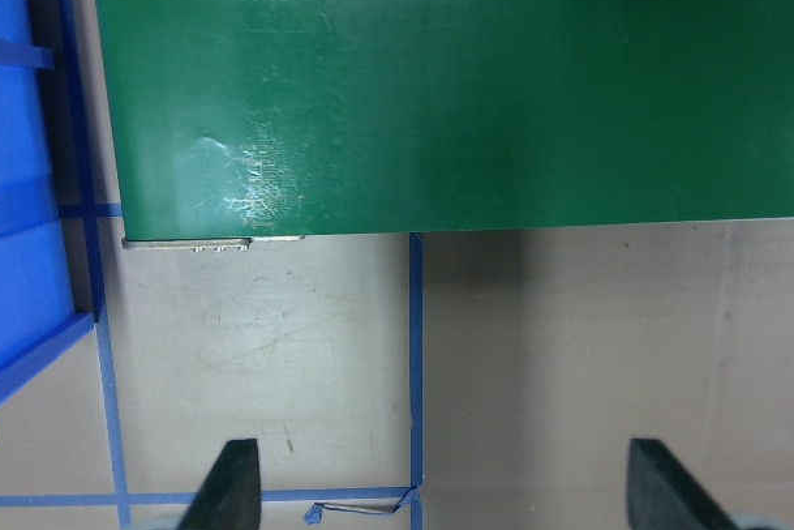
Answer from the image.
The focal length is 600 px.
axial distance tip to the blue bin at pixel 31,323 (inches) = 9.2
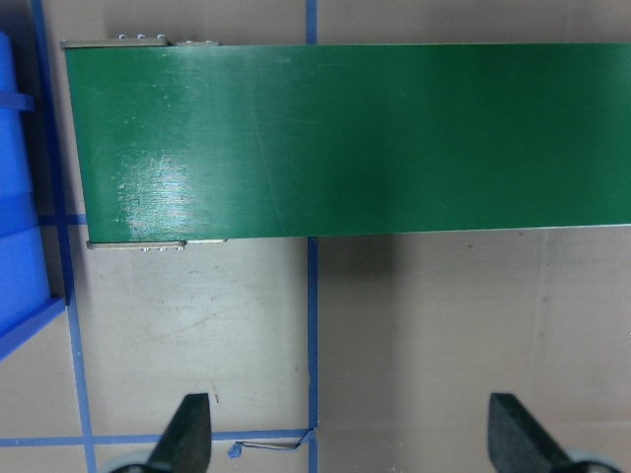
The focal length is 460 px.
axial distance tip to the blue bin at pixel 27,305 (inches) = 9.5
